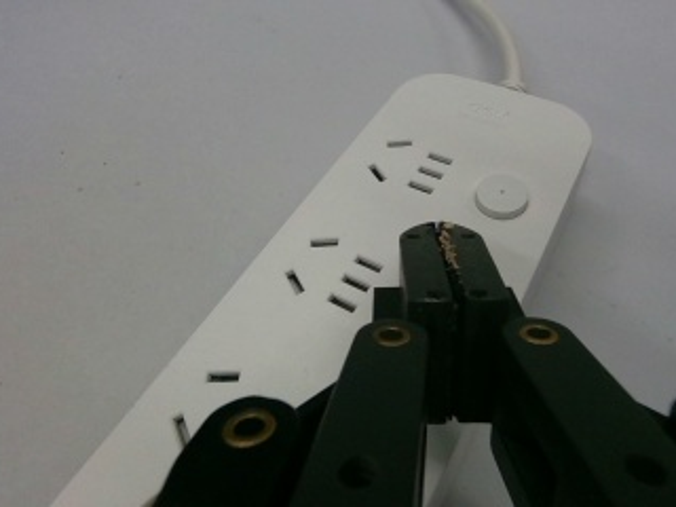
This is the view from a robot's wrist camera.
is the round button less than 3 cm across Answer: yes
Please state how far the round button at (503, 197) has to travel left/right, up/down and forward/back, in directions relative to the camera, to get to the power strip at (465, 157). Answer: left: 0.9 cm / up: 1.4 cm / forward: 1.2 cm
